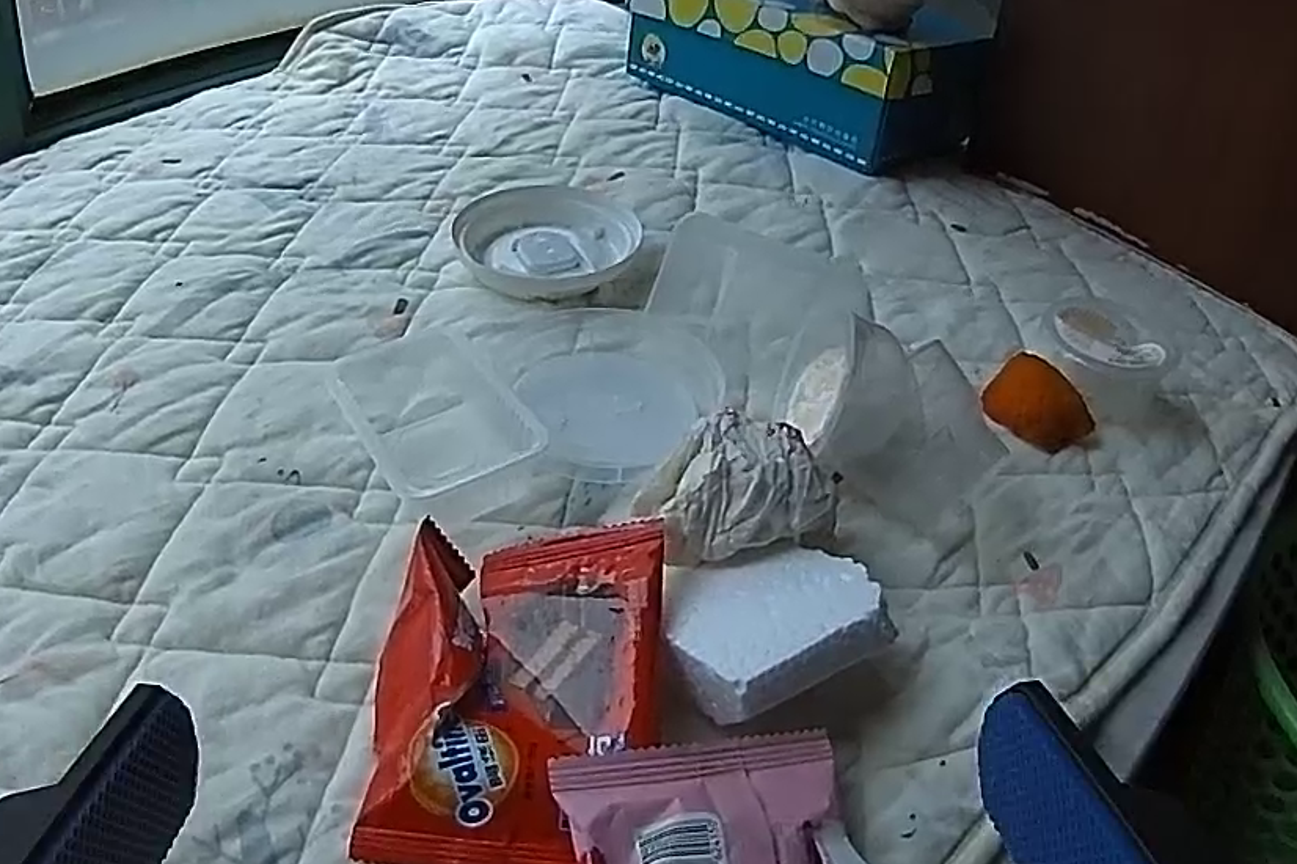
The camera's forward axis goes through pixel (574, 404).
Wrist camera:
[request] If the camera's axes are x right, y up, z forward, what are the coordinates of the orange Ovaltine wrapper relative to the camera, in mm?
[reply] (-30, -81, 263)
